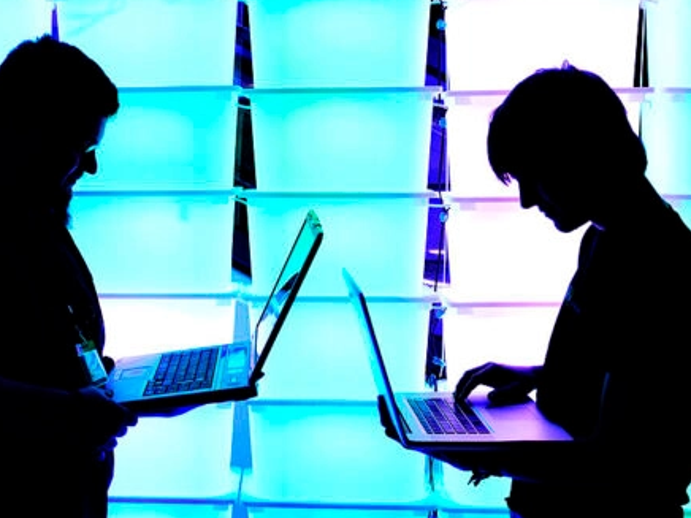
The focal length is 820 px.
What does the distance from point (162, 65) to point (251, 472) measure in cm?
86

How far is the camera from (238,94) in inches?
59.0

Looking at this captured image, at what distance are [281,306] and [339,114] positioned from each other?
1.90ft

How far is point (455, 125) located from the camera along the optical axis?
150 cm

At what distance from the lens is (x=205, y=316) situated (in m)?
1.52

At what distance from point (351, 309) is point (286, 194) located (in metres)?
0.24

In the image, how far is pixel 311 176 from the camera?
1.51 m

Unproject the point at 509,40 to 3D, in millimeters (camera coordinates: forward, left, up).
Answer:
(1478, -289, 388)

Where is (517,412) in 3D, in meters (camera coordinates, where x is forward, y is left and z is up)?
(1.06, -0.22, -0.19)

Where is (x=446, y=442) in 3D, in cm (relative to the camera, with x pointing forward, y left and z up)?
(93, -11, -21)

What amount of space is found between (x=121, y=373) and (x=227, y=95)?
591 mm

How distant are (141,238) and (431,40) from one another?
110 centimetres

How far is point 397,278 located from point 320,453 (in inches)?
14.2

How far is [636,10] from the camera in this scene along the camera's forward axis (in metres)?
1.49

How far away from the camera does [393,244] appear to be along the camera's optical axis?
152cm

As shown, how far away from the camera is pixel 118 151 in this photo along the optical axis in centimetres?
148

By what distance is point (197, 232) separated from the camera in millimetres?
1503

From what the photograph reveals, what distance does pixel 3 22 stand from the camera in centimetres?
143
